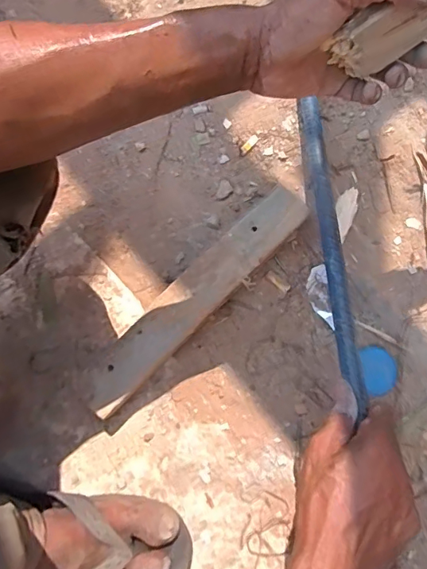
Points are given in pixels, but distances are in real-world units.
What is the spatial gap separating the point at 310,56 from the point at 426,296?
0.342 metres

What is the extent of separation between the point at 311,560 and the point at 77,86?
351 millimetres

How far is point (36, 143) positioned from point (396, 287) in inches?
16.65

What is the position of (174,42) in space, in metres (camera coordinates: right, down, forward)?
(-0.025, -0.156, 0.278)

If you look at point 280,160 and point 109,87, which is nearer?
point 109,87

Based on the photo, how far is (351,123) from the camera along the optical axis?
0.563 metres

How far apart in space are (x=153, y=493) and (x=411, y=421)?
0.298 m

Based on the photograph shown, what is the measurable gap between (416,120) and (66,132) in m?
0.466

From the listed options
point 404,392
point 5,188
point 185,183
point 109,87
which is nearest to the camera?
point 109,87

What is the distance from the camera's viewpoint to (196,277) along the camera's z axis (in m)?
0.537

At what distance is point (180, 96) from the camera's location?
30.5 centimetres

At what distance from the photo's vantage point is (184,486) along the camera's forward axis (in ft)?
1.840

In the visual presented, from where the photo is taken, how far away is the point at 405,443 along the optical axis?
542 mm

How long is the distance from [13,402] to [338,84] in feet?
1.625

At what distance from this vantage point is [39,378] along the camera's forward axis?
585 millimetres

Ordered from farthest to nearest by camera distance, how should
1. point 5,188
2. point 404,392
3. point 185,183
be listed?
point 185,183 → point 404,392 → point 5,188

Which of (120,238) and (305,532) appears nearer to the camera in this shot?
(305,532)

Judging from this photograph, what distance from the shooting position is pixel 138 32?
27.5cm

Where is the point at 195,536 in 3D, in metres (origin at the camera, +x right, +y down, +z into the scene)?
(-0.014, 0.262, 0.555)

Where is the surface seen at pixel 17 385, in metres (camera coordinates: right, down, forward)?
(-0.218, 0.106, 0.587)

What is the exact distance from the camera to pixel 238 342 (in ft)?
1.877

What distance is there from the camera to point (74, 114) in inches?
11.18

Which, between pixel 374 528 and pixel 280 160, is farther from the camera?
pixel 280 160
